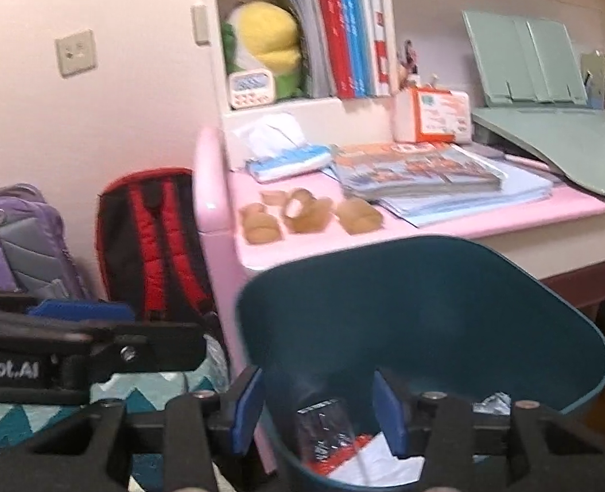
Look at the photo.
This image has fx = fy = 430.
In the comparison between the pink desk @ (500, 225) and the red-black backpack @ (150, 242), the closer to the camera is the pink desk.
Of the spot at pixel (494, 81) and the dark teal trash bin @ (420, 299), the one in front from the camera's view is the dark teal trash bin @ (420, 299).
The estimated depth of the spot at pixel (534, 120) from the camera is 66.0cm.
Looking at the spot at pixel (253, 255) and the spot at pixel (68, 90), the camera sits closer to the spot at pixel (253, 255).
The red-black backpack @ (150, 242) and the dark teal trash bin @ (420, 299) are 60.0cm apart.
